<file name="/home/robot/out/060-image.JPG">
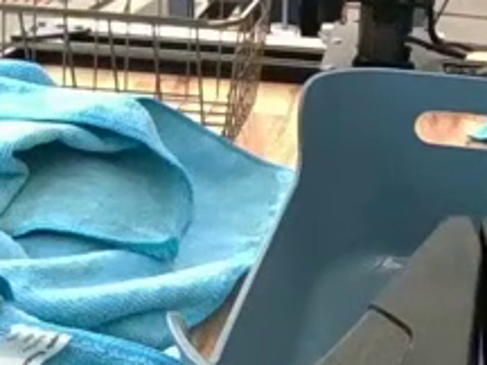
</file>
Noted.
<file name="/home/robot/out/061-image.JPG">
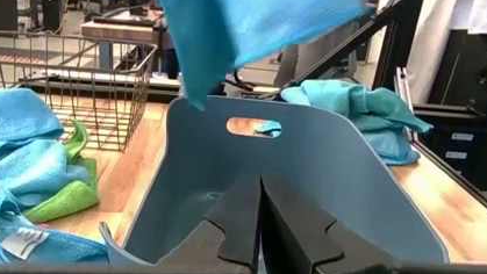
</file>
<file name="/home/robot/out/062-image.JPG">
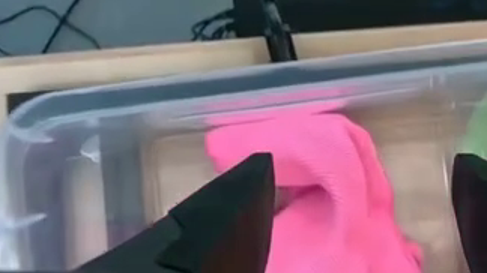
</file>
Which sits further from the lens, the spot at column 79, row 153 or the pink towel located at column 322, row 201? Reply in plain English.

Between the pink towel located at column 322, row 201 and the spot at column 79, row 153, the one lying at greater depth is the spot at column 79, row 153.

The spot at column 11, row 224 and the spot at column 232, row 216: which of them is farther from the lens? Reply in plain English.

Of the spot at column 11, row 224 and the spot at column 232, row 216, the more remote from the camera is the spot at column 11, row 224.

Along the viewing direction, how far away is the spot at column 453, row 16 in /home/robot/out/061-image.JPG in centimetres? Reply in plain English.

The photo places the spot at column 453, row 16 in /home/robot/out/061-image.JPG at a depth of 323.8 cm.

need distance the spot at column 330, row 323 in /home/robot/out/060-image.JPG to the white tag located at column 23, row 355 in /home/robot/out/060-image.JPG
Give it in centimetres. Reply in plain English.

The actual distance between the spot at column 330, row 323 in /home/robot/out/060-image.JPG and the white tag located at column 23, row 355 in /home/robot/out/060-image.JPG is close to 15.8 cm.

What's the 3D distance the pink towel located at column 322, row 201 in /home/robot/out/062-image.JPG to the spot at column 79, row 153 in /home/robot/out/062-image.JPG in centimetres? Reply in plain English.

Taking depth into account, the pink towel located at column 322, row 201 in /home/robot/out/062-image.JPG and the spot at column 79, row 153 in /home/robot/out/062-image.JPG are 16.5 cm apart.

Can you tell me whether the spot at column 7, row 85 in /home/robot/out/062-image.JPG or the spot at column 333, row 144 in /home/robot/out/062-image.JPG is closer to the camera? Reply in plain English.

Weighing the spot at column 7, row 85 in /home/robot/out/062-image.JPG against the spot at column 333, row 144 in /home/robot/out/062-image.JPG for camera distance, the nearer is the spot at column 333, row 144 in /home/robot/out/062-image.JPG.

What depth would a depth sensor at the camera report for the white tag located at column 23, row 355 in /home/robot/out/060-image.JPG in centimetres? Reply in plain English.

The photo places the white tag located at column 23, row 355 in /home/robot/out/060-image.JPG at a depth of 30.9 cm.

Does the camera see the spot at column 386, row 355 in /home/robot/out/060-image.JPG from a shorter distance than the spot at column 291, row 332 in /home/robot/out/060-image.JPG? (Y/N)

Y

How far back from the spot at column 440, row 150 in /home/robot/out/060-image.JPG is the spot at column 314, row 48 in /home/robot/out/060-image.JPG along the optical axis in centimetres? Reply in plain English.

The offset in depth of the spot at column 314, row 48 in /home/robot/out/060-image.JPG relative to the spot at column 440, row 150 in /home/robot/out/060-image.JPG is 41.0 cm.

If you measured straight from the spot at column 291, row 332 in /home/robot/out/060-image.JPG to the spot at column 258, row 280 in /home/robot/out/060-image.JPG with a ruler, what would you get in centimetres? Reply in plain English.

The distance separating the spot at column 291, row 332 in /home/robot/out/060-image.JPG and the spot at column 258, row 280 in /home/robot/out/060-image.JPG is roughly 7.7 cm.

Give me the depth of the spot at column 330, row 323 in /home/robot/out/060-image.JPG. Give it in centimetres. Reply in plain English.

The distance from the camera to the spot at column 330, row 323 in /home/robot/out/060-image.JPG is 40.0 cm.

